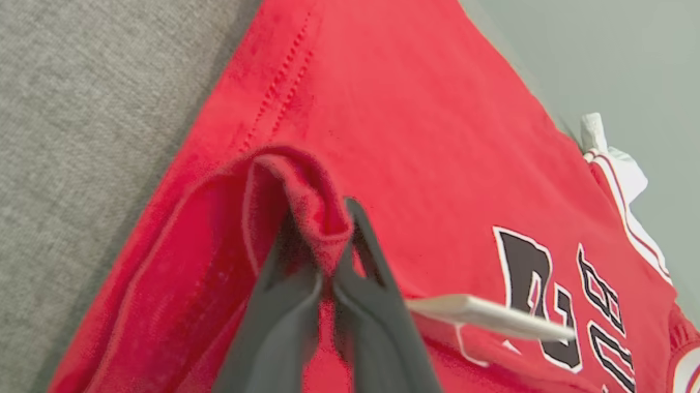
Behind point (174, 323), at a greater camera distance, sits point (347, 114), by 59 mm.
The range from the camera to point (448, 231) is 193 mm.
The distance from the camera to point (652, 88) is 685 mm.
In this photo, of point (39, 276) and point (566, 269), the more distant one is point (566, 269).
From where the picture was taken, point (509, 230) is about 229 mm away.
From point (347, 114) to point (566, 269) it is 162 mm.
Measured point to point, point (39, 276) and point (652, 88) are 763 mm apart.
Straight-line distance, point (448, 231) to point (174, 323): 114 mm.
